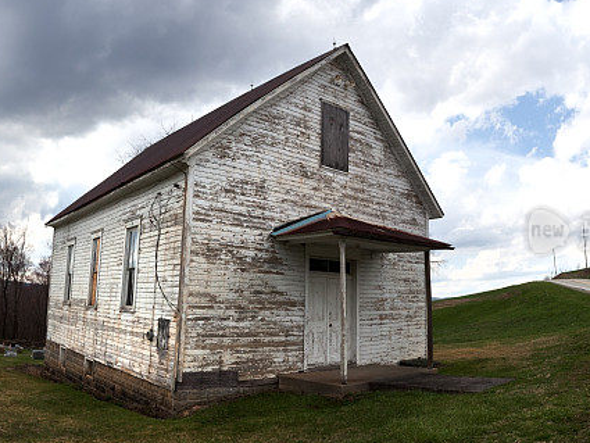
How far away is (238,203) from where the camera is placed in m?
11.6

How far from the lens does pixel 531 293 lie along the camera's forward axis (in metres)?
43.5

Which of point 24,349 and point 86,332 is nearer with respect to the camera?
point 86,332

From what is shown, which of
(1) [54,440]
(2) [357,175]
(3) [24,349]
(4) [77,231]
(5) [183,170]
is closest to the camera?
(1) [54,440]

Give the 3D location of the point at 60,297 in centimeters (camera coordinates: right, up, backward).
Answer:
(-835, -270, -1865)

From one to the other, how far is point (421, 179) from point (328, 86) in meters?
3.89

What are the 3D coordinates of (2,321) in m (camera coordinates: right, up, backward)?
(-26.20, -8.90, -46.73)

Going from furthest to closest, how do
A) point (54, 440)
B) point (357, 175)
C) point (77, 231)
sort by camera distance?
1. point (77, 231)
2. point (357, 175)
3. point (54, 440)

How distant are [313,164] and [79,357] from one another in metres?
9.43

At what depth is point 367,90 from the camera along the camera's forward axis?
14.4 meters

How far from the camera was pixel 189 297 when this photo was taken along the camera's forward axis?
10600mm

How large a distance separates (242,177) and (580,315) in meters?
22.8

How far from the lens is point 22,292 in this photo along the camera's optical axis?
47.7 meters

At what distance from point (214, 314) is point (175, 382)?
152 centimetres

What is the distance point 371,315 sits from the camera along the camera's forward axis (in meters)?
13.8

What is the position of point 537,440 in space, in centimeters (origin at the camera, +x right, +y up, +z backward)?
(285, -258, -631)

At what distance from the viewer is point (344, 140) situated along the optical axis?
13.9m

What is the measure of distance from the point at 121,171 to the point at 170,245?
11.7 metres

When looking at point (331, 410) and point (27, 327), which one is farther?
point (27, 327)

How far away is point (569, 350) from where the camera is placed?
1367cm

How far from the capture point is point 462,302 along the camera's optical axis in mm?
50316

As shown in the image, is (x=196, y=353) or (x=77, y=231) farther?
(x=77, y=231)

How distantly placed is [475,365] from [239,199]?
7441 millimetres
